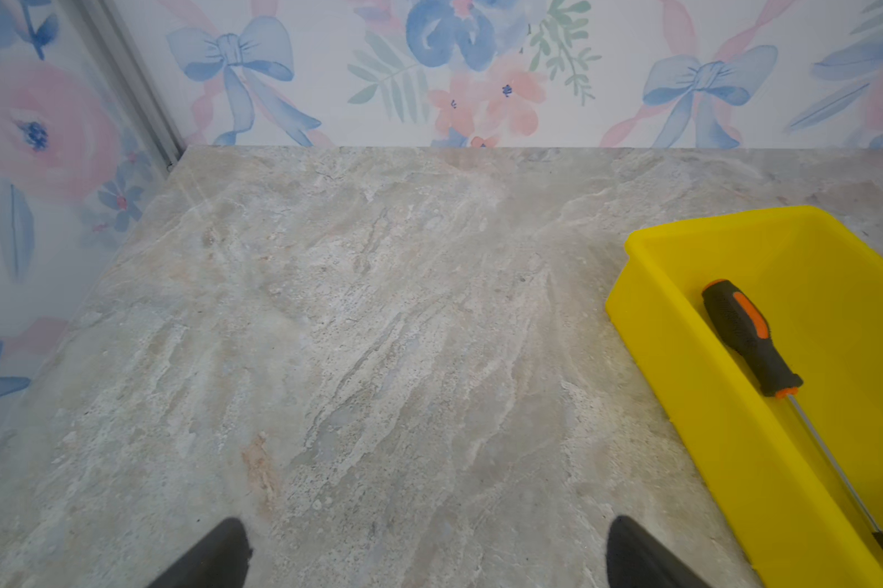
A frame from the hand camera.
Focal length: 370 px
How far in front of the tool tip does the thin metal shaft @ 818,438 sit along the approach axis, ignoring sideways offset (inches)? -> 5.5 in
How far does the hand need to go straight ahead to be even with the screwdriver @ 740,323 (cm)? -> 20.0 cm
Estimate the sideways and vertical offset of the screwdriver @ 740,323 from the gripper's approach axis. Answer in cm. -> 25.3 cm to the right and 4.7 cm down
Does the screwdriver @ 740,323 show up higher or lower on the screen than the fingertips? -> higher
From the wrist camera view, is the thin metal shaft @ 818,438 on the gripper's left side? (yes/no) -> no
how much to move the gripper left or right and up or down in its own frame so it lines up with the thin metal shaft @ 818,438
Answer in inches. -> 11.1 in to the right and 4.1 in down
